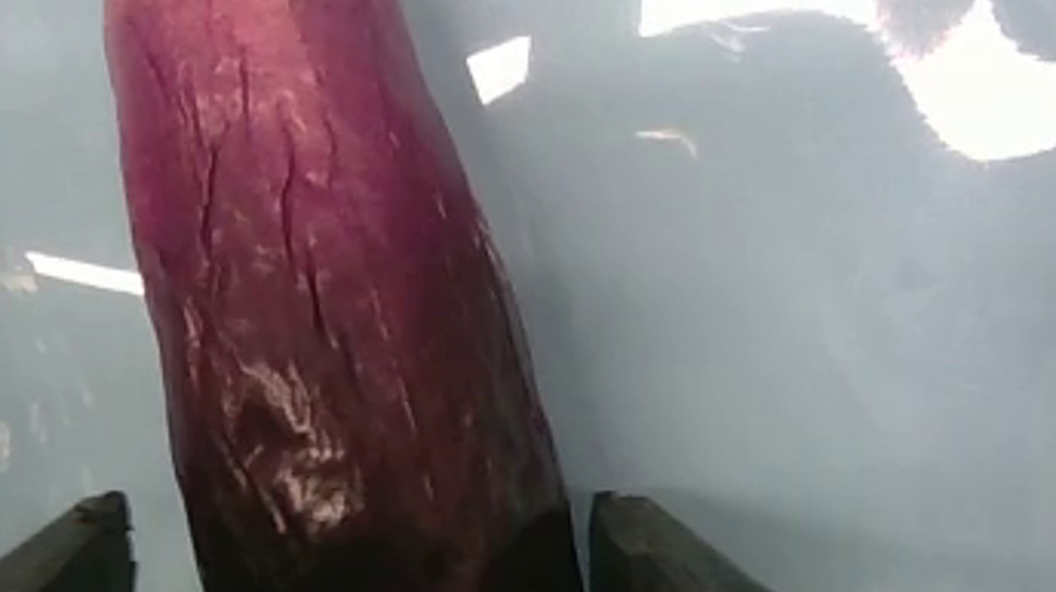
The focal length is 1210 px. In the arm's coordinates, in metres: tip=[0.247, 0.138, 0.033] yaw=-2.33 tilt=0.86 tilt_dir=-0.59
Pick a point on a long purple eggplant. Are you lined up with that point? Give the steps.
Long purple eggplant: at (366, 473)
Going straight down, the gripper lands at: (367, 531)
Gap right in the picture ≈ 0.007 m
Gap up in the picture ≈ 0.010 m
Picture right, in the arm's axes = (cos(yaw), sin(yaw)) = (cos(-2.33), sin(-2.33)) = (-0.688, -0.725)
Picture up, in the arm's axes = (-sin(yaw), cos(yaw)) = (0.725, -0.688)
Move = gap right × picture right + gap up × picture up = 0.007 × (-0.688, -0.725) + 0.010 × (0.725, -0.688) = (0.002, -0.012) m
New position = tip + move = (0.247, 0.138) + (0.002, -0.012) = (0.249, 0.126) m
Distance to move = √(0.002² + (-0.012)²) = 0.012 m
Lined up (within 0.02 m)? 0.012 < 0.02, so yes
